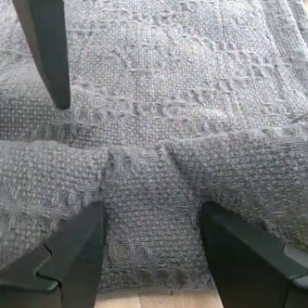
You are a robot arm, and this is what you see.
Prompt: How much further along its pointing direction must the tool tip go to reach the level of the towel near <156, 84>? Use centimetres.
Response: 5.9 centimetres forward.

